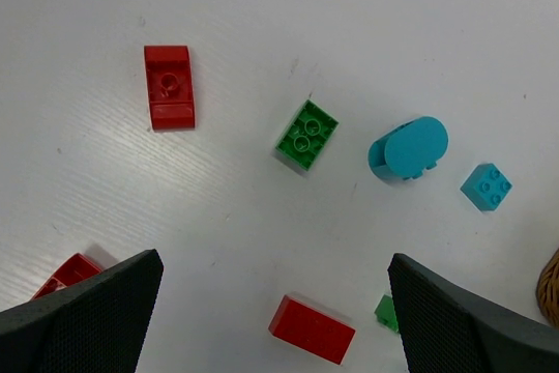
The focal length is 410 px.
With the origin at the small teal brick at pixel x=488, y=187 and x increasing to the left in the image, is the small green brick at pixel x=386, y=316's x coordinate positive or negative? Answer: positive
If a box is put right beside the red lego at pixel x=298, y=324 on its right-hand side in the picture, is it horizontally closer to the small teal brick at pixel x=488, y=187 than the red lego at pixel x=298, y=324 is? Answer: yes
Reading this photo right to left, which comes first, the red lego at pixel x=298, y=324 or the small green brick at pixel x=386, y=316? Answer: the small green brick
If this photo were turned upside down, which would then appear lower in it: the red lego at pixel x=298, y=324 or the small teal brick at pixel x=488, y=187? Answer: the small teal brick
